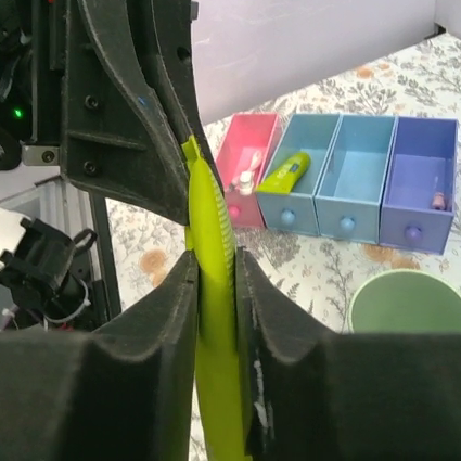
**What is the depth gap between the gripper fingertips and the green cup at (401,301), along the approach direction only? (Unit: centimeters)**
8.7 cm forward.

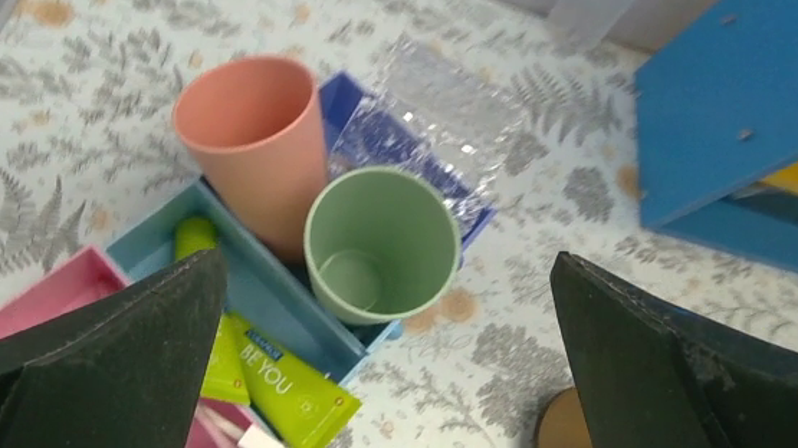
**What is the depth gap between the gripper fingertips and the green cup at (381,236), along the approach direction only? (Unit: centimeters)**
14.8 cm forward.

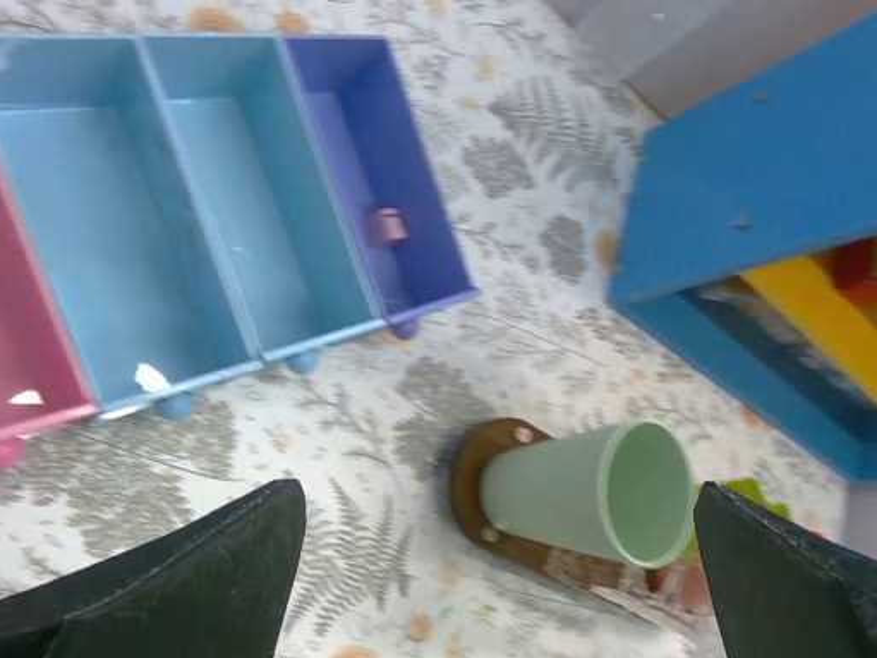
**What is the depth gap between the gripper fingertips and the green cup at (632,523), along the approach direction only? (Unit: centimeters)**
14.5 cm forward.

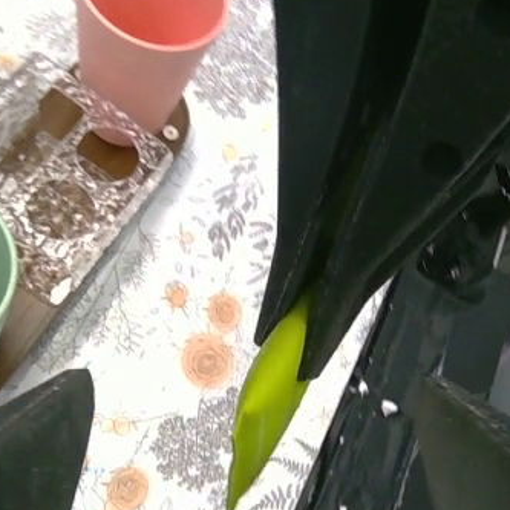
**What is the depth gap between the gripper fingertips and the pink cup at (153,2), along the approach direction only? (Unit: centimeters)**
32.0 cm forward.

